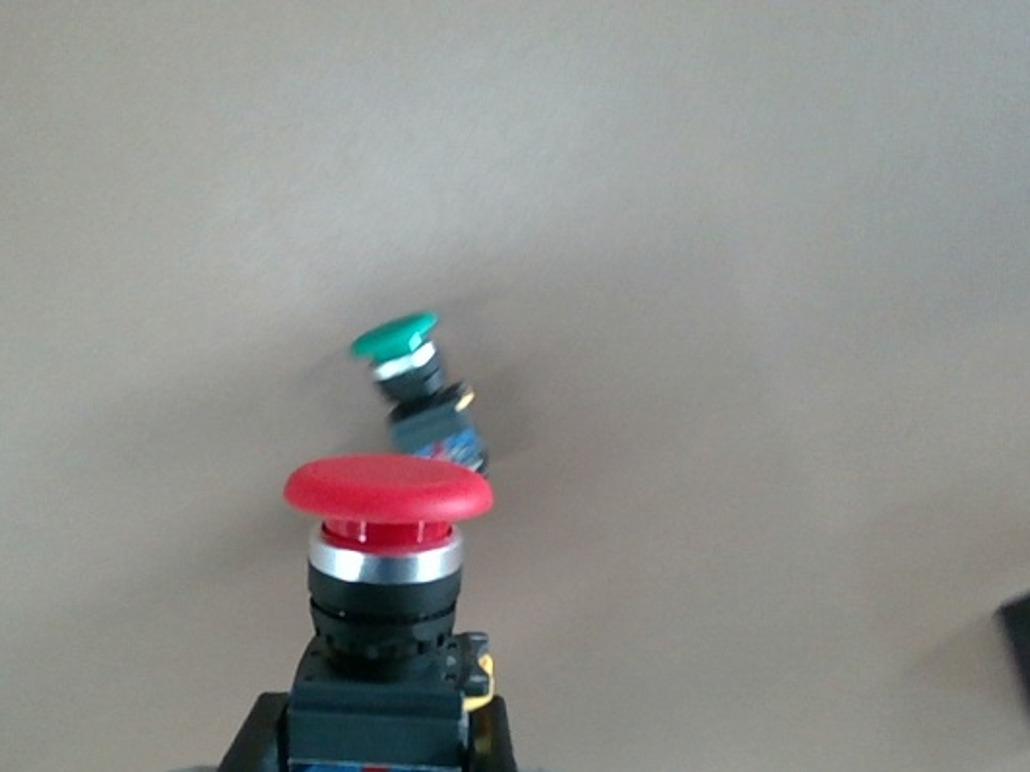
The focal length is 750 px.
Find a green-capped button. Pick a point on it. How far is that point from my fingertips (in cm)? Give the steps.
Where the fingertips would meet: pixel (384, 741), depth ≈ 16.4 cm
Green-capped button: pixel (392, 340), depth ≈ 31.9 cm
Ahead = object depth - fingertip depth = 31.9 - 16.4 = 15.5 cm
Right of the fingertips ≈ -0.7 cm
Down from the fingertips ≈ -11.4 cm
Straight-line distance = √(ahead² + right² + down²) = √(15.5² + (-0.7)² + (-11.4)²) = 19.3 cm
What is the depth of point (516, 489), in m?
0.367
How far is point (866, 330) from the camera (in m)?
0.351
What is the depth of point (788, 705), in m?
0.404
